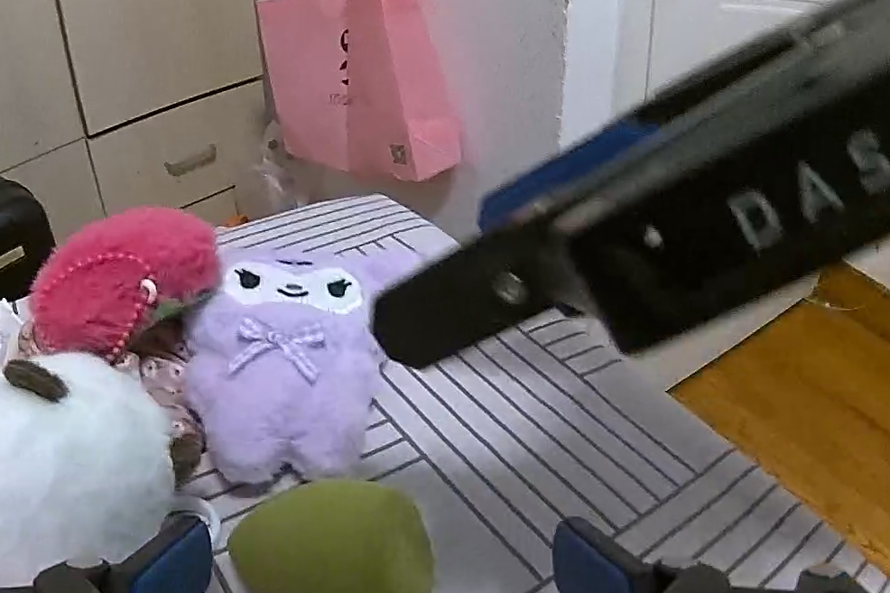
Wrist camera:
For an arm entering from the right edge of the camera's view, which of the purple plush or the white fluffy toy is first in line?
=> the purple plush
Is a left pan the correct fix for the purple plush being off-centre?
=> yes
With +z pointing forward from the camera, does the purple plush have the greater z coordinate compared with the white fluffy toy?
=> yes
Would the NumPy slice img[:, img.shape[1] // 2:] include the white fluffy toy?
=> no
